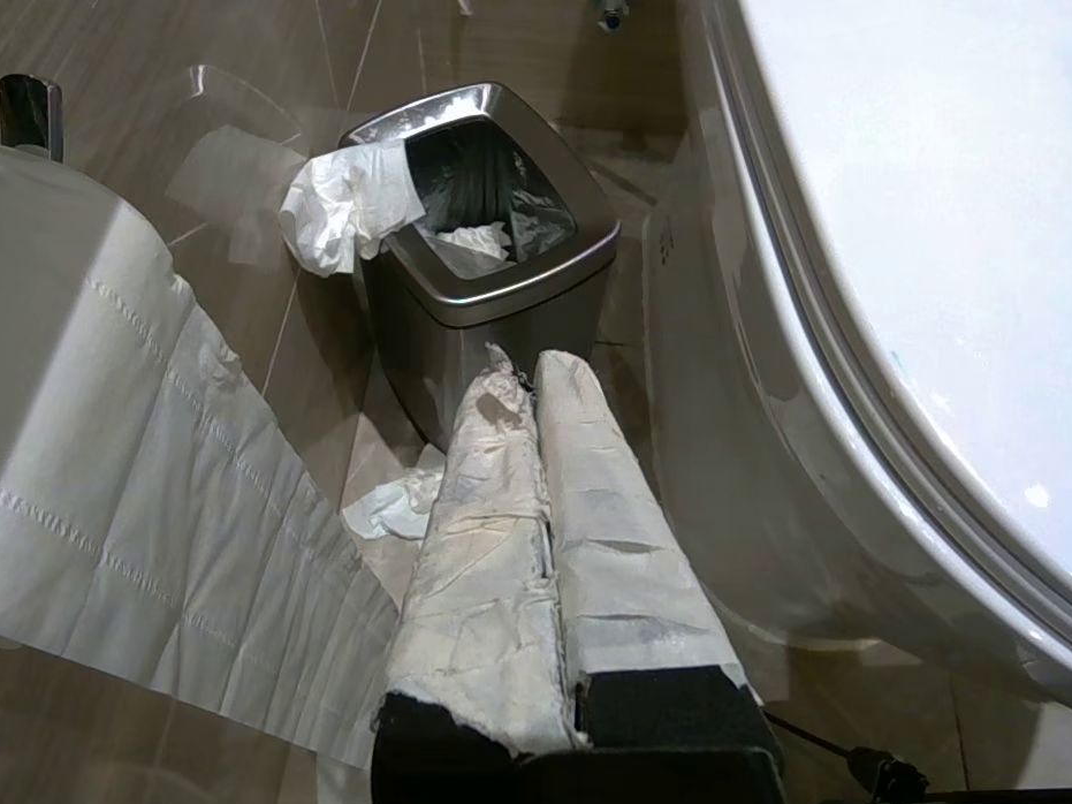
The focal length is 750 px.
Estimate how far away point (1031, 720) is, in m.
0.654
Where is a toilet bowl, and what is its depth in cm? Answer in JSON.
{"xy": [920, 280], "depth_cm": 35.1}
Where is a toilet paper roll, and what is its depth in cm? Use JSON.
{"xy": [20, 473], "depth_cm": 14.8}
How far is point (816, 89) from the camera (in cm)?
41.1
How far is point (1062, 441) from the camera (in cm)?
31.6
